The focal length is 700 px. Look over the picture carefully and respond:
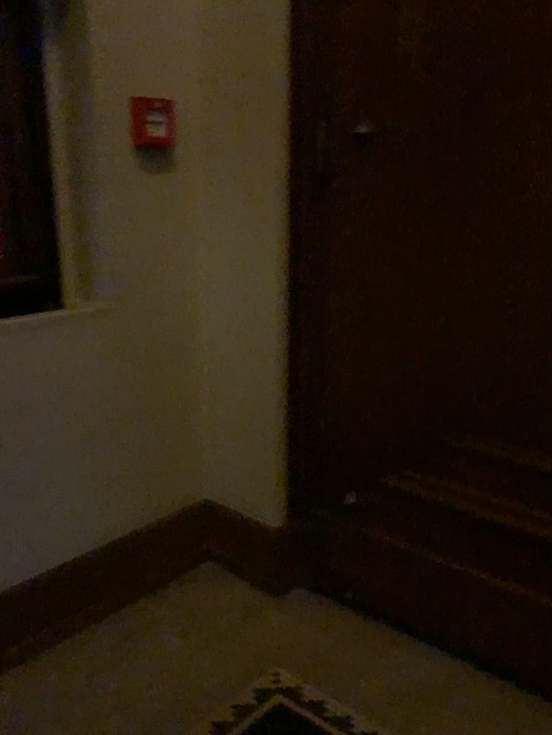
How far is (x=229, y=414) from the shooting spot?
7.79 feet

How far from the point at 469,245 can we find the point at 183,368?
1020mm

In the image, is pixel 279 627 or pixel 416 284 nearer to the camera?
pixel 416 284

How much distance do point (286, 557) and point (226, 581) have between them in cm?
23

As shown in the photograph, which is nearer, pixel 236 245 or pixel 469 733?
pixel 469 733

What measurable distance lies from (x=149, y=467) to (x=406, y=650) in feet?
3.12

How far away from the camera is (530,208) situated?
5.49 ft

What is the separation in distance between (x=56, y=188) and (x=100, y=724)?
1.39 metres

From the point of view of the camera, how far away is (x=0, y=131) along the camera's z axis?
181 centimetres

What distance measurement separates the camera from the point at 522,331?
5.74ft

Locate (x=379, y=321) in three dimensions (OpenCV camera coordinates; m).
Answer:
(0.29, -0.13, 2.00)

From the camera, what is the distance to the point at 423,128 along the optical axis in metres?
1.79

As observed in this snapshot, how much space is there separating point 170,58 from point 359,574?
1.67 metres

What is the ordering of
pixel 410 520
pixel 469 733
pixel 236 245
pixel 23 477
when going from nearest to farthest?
pixel 469 733, pixel 23 477, pixel 410 520, pixel 236 245

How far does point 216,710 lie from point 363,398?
3.03ft

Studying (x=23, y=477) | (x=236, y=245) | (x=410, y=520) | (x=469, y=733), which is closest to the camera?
(x=469, y=733)

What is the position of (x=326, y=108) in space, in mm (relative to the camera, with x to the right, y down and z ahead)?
(143, -731, 1966)

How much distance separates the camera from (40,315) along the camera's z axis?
6.23 feet

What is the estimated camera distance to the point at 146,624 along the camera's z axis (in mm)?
2164

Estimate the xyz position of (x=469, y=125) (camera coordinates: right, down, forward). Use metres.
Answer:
(0.47, -0.59, 1.72)

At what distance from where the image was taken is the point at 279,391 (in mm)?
2218

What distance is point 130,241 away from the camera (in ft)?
6.76

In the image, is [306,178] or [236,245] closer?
[306,178]
